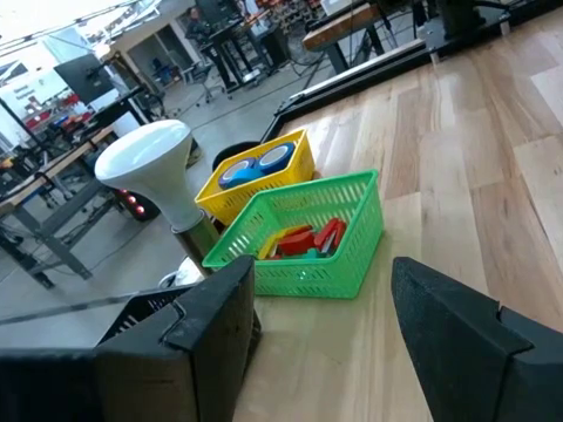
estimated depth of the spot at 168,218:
0.38 m
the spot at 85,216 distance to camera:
4.11 m
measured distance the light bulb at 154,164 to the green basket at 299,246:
0.16 m
